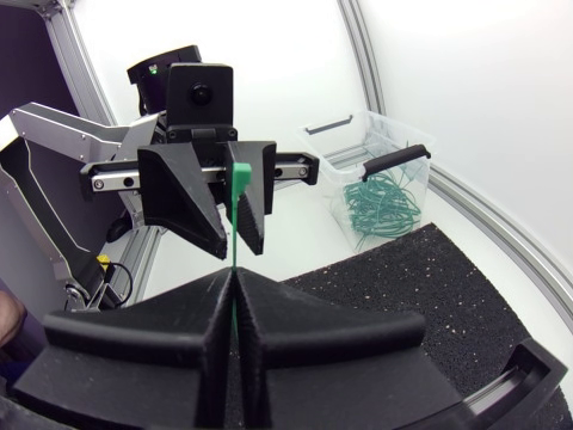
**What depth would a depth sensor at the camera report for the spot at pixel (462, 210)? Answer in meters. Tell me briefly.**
Looks like 0.466 meters.

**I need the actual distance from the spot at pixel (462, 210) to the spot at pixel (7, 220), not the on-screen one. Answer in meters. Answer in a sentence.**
I'd say 1.847 meters.

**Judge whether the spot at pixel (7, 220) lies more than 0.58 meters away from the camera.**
yes

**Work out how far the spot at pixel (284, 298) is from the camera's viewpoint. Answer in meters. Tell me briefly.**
About 0.064 meters.

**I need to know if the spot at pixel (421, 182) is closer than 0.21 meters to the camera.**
no

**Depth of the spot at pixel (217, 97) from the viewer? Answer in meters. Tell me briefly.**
Roughly 0.167 meters.

